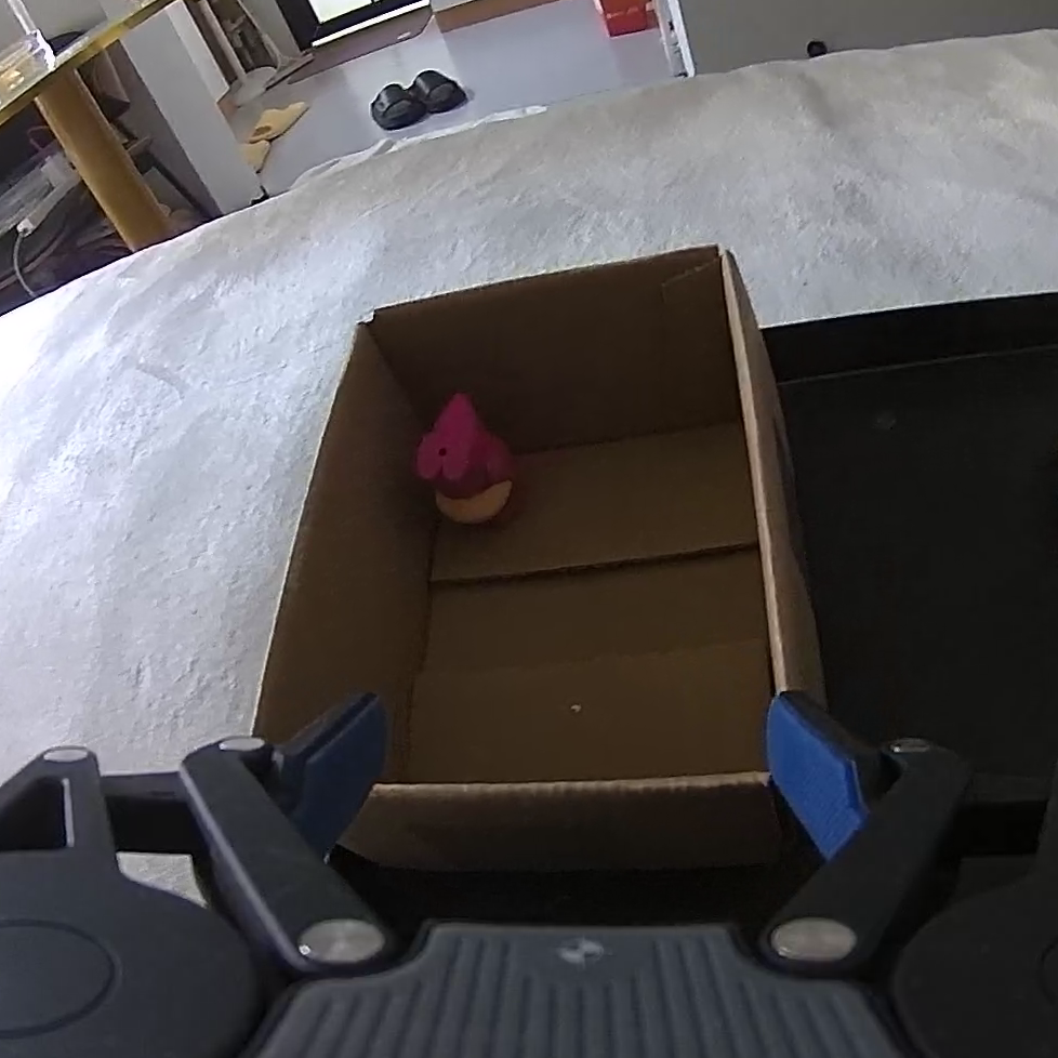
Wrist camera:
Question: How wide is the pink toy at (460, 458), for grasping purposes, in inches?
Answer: roughly 1.3in

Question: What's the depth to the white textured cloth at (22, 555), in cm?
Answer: roughly 47.7cm

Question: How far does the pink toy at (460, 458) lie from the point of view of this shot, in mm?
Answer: roughly 293mm

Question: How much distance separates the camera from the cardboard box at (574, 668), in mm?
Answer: roughly 297mm

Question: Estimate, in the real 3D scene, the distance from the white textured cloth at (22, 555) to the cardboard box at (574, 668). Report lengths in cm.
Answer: roughly 43.7cm

